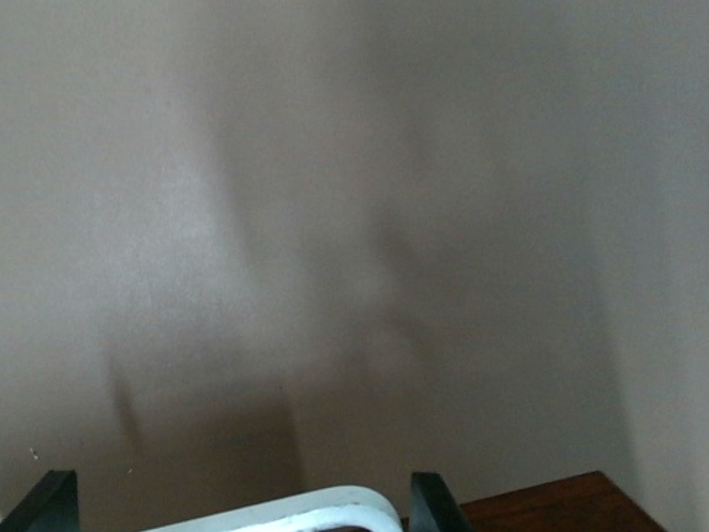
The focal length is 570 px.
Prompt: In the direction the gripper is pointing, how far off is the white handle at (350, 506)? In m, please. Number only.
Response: 0.007

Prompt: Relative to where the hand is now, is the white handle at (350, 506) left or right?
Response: right

